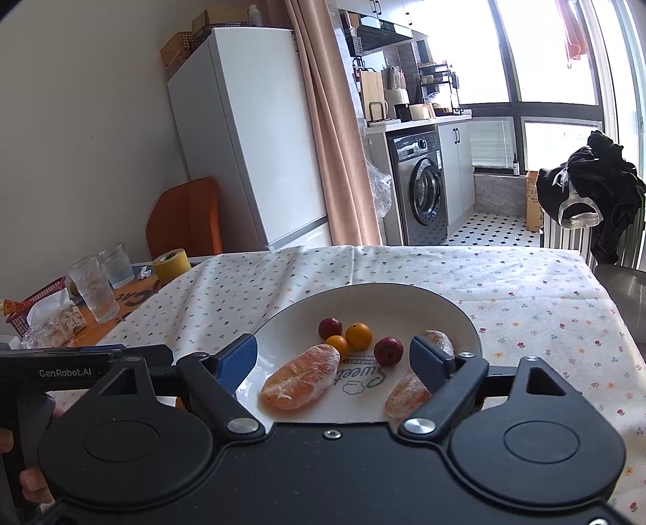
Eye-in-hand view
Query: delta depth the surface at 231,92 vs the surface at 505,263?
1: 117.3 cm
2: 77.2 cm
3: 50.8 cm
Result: 3
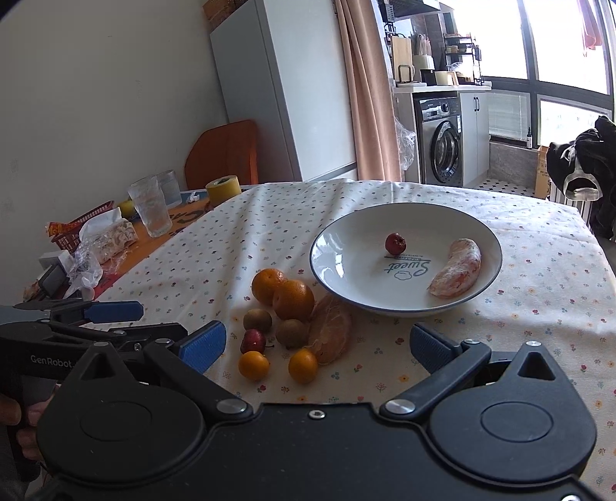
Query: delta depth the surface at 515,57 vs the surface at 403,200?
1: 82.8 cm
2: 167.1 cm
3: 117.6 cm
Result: 3
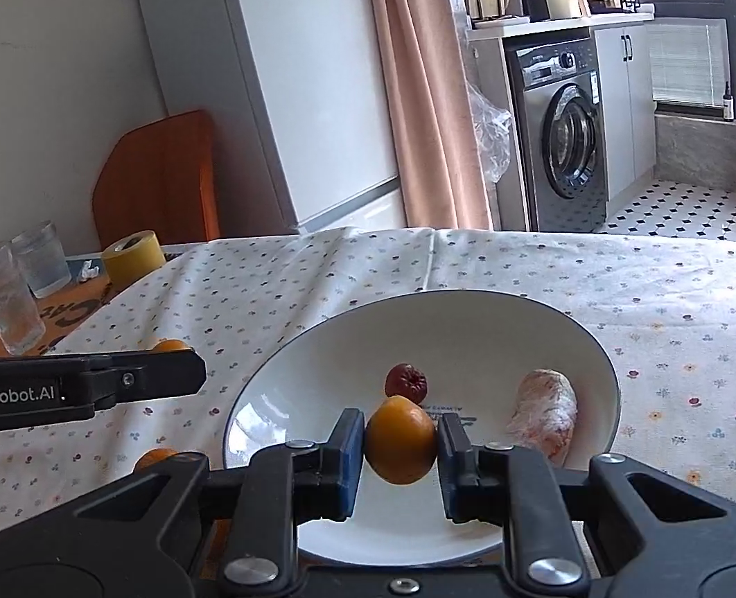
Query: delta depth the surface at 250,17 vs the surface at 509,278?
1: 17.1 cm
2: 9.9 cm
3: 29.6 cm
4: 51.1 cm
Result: 4
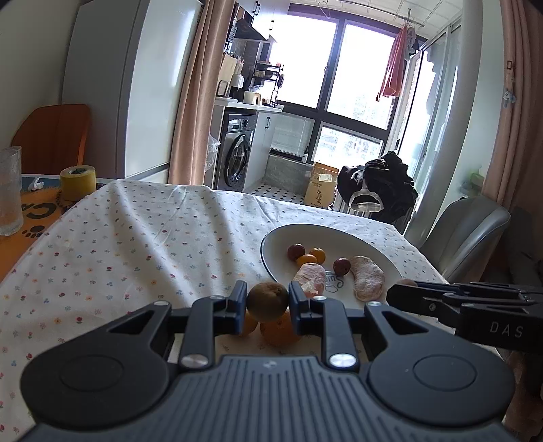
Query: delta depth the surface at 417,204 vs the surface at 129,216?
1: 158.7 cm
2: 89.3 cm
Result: 2
